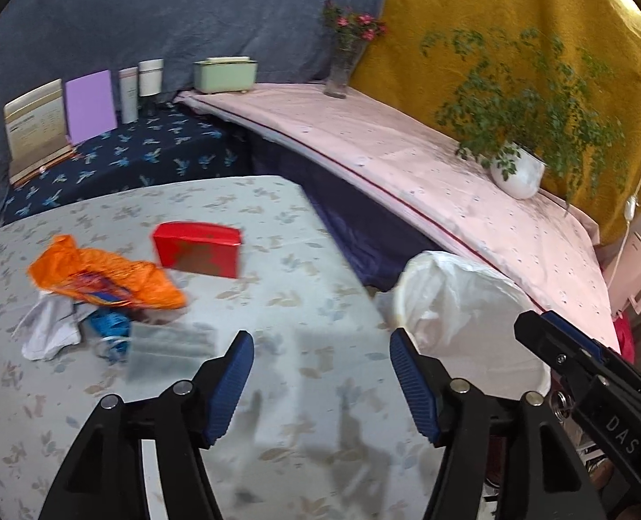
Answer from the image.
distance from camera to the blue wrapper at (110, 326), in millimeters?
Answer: From where the picture was taken, the blue wrapper at (110, 326) is about 167 mm away.
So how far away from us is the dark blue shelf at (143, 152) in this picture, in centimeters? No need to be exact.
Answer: The dark blue shelf at (143, 152) is at a depth of 50 cm.
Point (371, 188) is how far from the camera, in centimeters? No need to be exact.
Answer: Relative to the camera, point (371, 188) sits at a depth of 43 cm.
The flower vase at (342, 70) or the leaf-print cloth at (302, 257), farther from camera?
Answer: In terms of distance to the camera, between the flower vase at (342, 70) and the leaf-print cloth at (302, 257) the larger belongs to the flower vase.
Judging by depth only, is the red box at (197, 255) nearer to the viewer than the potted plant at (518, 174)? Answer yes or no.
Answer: Yes
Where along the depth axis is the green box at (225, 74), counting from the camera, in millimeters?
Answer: In camera coordinates, the green box at (225, 74) has a depth of 654 mm.
